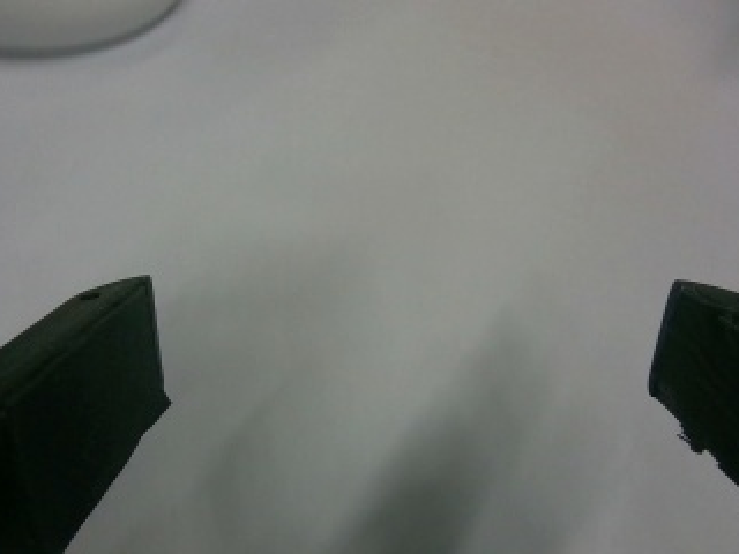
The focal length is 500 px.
Which has the lower depth value, the surface at x=536, y=338 or the surface at x=345, y=400?
Options: the surface at x=345, y=400 | the surface at x=536, y=338
the surface at x=345, y=400

Range to the surface at x=546, y=421?
Options: 0.418 metres | 0.139 metres | 0.080 metres | 0.241 metres
0.139 metres

Of the two, the surface at x=696, y=45 and the surface at x=139, y=324, which is closest to the camera?
Options: the surface at x=139, y=324 | the surface at x=696, y=45
the surface at x=139, y=324

Any idea how far the surface at x=536, y=338 is from the surface at x=345, y=400?
Options: 0.120 metres | 0.062 metres | 0.233 metres | 0.032 metres
0.062 metres

Tell me how far it is between the surface at x=663, y=495 and the surface at x=562, y=402.
Options: 0.034 metres | 0.064 metres
0.034 metres

Depth of the surface at x=562, y=402 from the viewer?
Options: 0.076 metres | 0.143 metres | 0.508 metres | 0.270 metres
0.143 metres

What's the straight distance from the surface at x=696, y=45 over to the surface at x=546, y=421?
Options: 0.119 metres | 0.231 metres
0.231 metres

How far away from the viewer does the surface at x=663, y=495 sit?
Options: 0.090 metres | 0.134 metres
0.134 metres

